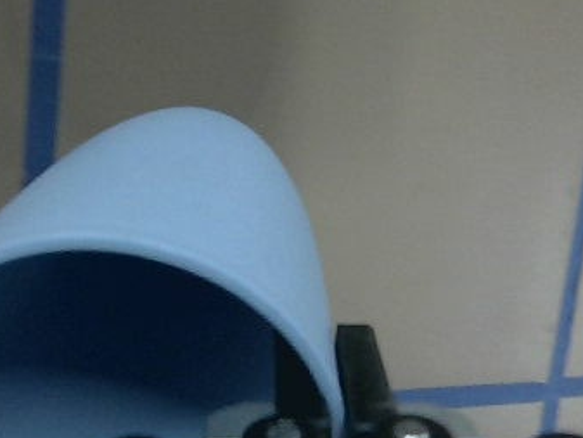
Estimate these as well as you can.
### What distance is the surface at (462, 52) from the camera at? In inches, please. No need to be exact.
Roughly 12in

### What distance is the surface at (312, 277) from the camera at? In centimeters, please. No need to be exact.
Roughly 16cm

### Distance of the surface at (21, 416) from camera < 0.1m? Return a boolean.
False

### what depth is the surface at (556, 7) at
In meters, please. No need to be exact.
Roughly 0.32m

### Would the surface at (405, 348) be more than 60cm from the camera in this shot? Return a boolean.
False

